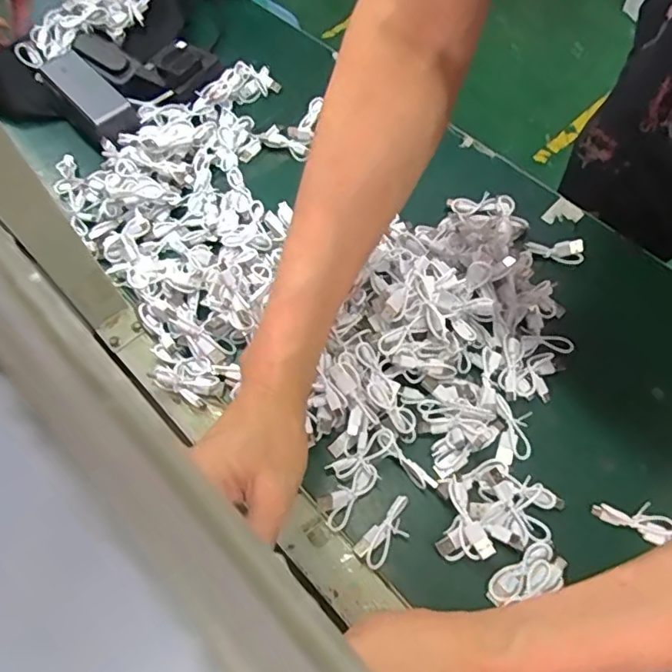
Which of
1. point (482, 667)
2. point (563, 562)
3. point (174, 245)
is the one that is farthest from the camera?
point (174, 245)

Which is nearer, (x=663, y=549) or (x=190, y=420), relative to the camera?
(x=663, y=549)

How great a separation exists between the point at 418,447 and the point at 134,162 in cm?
41.6

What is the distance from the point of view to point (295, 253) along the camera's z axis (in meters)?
0.381

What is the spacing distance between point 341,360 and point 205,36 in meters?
0.538

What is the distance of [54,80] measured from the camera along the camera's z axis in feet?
2.173

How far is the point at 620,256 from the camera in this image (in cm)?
58.8

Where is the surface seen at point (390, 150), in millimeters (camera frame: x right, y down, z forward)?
(34, -117, 367)

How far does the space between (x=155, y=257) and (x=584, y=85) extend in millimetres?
1915

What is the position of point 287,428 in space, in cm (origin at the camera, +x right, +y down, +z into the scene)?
(-3.0, 5.8, 36.5)

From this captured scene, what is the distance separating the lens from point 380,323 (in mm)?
483

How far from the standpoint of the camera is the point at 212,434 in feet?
1.172

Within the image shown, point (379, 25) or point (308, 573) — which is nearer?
point (379, 25)

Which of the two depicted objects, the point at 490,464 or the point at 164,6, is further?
the point at 164,6

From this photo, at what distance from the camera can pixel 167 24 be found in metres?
0.733

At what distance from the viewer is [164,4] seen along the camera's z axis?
735 mm

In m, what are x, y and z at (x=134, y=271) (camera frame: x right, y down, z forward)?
(-0.188, -0.061, 0.543)

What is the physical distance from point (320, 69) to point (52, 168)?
0.338 metres

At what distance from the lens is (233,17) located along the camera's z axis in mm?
794

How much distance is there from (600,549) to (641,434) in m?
0.116

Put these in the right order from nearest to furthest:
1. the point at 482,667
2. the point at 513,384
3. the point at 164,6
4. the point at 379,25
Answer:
1. the point at 482,667
2. the point at 379,25
3. the point at 513,384
4. the point at 164,6

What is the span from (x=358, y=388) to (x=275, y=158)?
12.56 inches

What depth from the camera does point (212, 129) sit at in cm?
65.7
